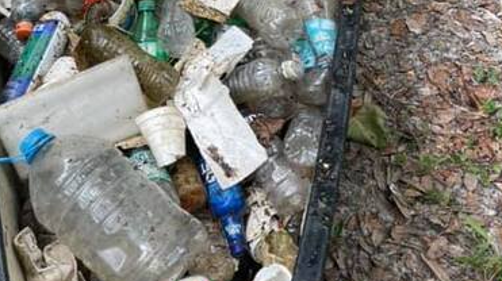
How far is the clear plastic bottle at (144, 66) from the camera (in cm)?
248.8
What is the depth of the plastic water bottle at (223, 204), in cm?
222.9
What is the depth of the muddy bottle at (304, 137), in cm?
238.1
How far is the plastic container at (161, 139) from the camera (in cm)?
227.1
